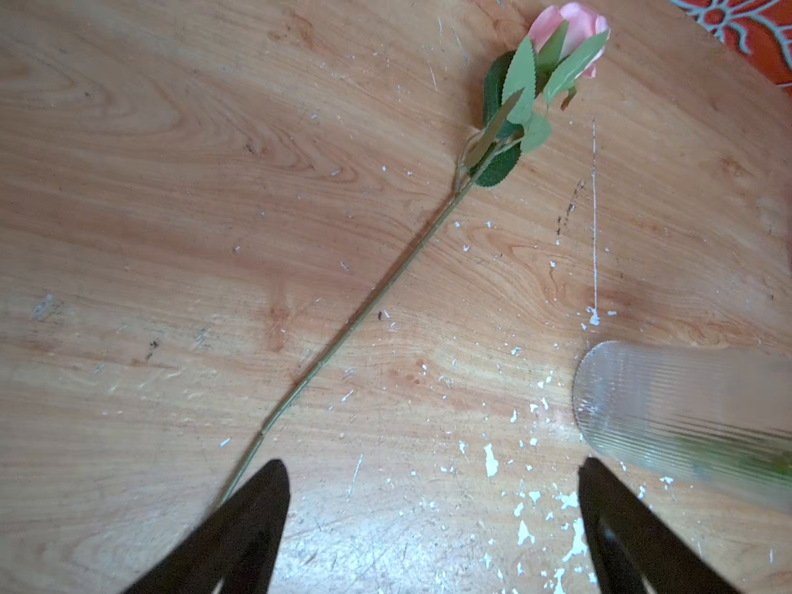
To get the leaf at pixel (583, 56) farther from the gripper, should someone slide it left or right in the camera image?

right

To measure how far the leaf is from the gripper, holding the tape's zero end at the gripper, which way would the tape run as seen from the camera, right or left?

right

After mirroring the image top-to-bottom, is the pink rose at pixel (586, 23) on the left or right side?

right

